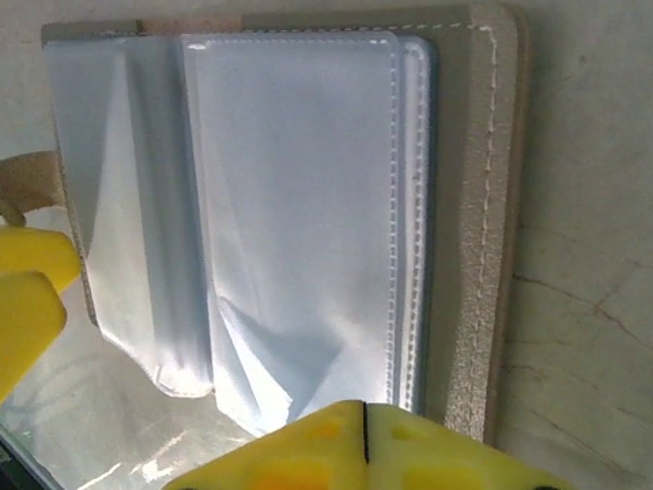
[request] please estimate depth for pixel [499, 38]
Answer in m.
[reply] I'd say 0.072 meters.
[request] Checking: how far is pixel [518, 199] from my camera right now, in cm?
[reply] Around 8.2 centimeters.
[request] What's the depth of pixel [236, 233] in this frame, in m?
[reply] Depth: 0.122 meters.
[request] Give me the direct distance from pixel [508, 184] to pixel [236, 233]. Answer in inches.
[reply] roughly 2.6 inches
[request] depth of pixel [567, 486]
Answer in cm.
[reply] The depth is 6.4 centimeters.
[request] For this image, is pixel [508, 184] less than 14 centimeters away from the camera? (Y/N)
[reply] Y
